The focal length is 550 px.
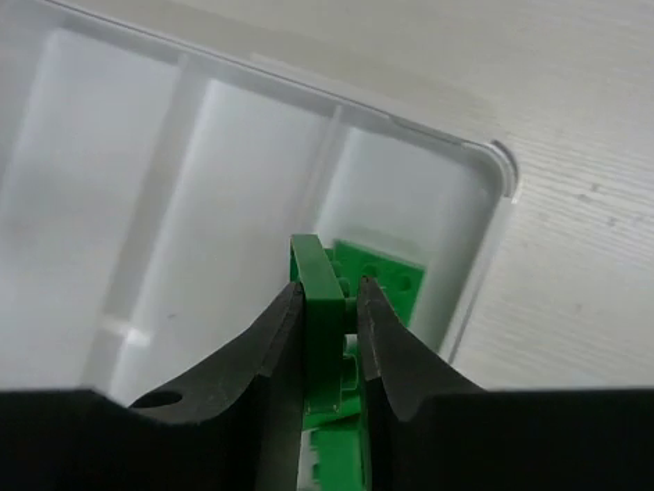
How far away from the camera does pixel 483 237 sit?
22.9 centimetres

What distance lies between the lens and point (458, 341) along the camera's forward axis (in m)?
0.252

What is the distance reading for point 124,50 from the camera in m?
0.298

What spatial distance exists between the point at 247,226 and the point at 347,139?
6.9 centimetres

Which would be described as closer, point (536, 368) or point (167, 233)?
point (536, 368)

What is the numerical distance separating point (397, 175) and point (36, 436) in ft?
0.806

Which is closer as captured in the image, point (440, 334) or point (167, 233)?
point (440, 334)

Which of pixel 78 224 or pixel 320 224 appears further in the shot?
pixel 78 224

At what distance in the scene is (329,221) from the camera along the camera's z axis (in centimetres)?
27.8

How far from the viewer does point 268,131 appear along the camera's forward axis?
0.926ft

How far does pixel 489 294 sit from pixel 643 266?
7.4 centimetres

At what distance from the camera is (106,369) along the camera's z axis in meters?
0.310

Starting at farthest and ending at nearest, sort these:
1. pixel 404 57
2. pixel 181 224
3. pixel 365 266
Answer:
pixel 181 224 → pixel 404 57 → pixel 365 266

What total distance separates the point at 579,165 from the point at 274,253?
15.8cm

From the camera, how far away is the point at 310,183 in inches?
10.99

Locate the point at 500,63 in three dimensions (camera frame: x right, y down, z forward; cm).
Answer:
(8.7, -9.1, 26.6)

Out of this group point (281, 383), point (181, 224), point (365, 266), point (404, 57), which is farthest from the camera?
point (181, 224)

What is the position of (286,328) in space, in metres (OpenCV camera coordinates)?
(-0.008, 0.016, 0.107)

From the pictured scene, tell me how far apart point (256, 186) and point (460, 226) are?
0.106 meters

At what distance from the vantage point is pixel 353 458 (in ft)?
0.817

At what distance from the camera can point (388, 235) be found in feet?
0.894

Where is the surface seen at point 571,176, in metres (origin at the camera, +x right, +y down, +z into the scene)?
(0.120, -0.034, 0.262)

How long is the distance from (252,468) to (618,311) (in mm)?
246
